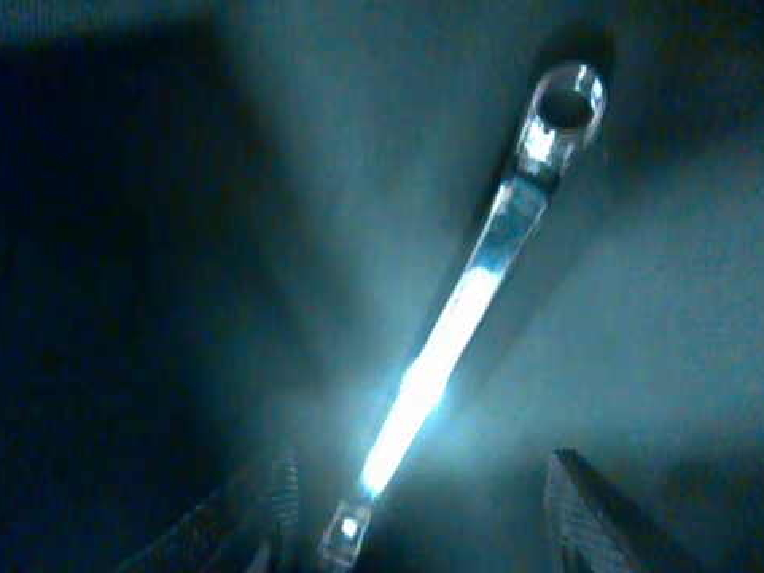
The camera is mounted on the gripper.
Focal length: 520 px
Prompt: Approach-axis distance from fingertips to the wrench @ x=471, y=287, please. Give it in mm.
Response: 40 millimetres from the fingertips.

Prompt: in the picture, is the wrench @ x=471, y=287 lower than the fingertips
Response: No.

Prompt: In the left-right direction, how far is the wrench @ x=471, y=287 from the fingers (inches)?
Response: That's 0.5 inches to the right.

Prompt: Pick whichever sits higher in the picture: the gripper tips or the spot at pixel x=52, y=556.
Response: In the picture, the gripper tips appear higher than the spot at pixel x=52, y=556.

